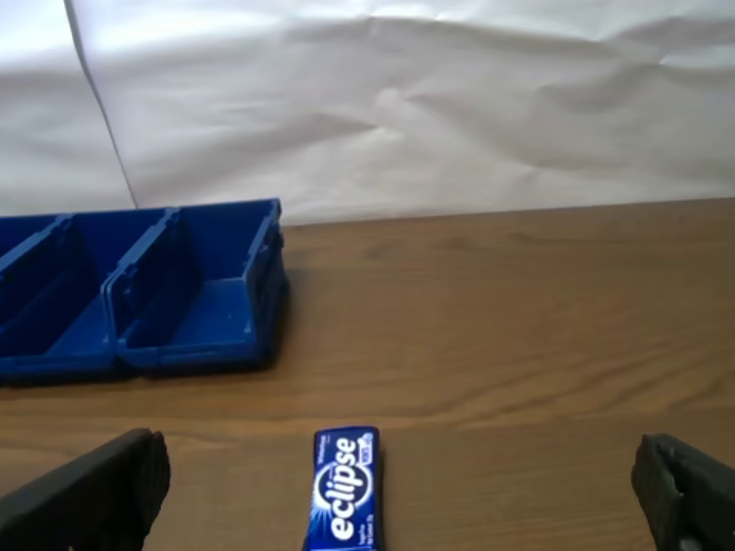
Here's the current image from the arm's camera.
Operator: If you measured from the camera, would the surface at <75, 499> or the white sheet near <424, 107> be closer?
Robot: the surface at <75, 499>
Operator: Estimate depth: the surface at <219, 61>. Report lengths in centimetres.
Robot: roughly 53.1 cm
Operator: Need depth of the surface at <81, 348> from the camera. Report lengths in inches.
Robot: roughly 16.6 in
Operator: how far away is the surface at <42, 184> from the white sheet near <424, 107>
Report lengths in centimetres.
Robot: roughly 45.2 cm
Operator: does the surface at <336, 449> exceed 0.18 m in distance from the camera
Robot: yes
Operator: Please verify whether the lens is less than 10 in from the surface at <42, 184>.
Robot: no
